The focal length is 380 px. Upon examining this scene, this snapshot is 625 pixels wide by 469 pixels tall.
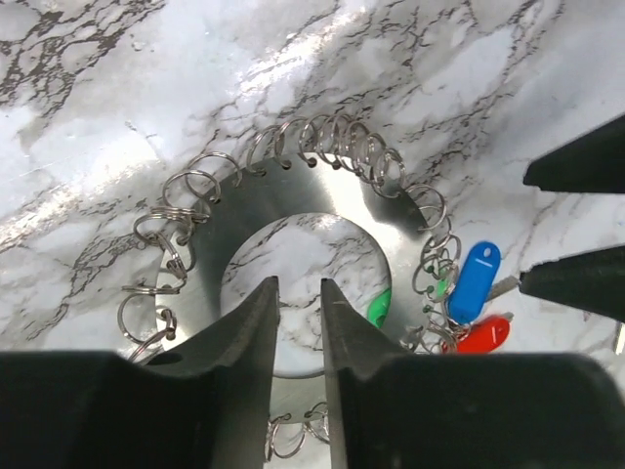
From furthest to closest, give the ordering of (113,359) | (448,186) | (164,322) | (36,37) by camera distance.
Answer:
(448,186) → (164,322) → (36,37) → (113,359)

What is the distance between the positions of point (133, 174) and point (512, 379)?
0.156 metres

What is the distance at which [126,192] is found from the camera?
0.508 feet

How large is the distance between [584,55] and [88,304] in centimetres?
27.7

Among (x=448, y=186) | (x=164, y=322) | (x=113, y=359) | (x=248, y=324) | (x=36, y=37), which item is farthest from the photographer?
(x=448, y=186)

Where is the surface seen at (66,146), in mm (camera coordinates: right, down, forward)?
(-95, -36, 145)

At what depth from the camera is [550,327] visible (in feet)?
0.813

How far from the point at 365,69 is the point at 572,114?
0.129 metres

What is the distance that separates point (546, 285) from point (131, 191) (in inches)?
6.16

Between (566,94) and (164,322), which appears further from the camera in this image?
(566,94)

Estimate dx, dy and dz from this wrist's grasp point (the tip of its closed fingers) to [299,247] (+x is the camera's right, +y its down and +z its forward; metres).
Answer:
(-0.001, -0.015, 0.033)

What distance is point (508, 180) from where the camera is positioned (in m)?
0.210

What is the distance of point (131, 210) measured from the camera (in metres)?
0.157

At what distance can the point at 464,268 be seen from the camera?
21.4 cm

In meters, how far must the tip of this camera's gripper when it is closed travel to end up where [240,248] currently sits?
0.040

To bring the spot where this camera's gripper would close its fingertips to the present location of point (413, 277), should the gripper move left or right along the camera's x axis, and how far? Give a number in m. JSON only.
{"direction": "right", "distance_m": 0.059}

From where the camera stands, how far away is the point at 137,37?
143 millimetres

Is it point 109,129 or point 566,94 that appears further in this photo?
point 566,94

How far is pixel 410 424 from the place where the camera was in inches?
1.20

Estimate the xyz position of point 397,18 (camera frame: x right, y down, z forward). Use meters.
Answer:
(0.037, -0.099, 0.171)

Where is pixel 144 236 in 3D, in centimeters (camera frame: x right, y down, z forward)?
(-7.2, -0.1, 16.0)

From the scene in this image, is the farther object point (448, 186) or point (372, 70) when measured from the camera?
point (448, 186)

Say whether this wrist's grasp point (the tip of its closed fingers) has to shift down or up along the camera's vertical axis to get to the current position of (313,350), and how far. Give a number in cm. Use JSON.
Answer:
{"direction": "down", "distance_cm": 3.9}

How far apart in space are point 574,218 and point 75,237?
0.878 feet

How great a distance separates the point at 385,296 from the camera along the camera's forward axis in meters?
0.203

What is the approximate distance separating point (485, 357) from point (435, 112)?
17.5 centimetres

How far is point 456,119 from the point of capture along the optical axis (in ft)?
0.628
